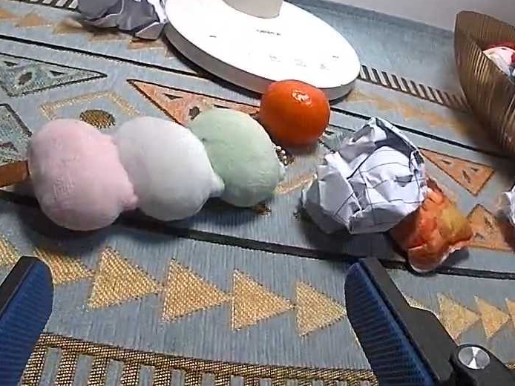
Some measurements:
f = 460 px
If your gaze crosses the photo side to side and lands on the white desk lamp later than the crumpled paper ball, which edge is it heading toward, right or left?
left

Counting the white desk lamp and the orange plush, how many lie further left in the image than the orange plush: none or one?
one

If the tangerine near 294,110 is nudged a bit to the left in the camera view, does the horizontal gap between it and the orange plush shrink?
no

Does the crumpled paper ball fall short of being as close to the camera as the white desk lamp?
no

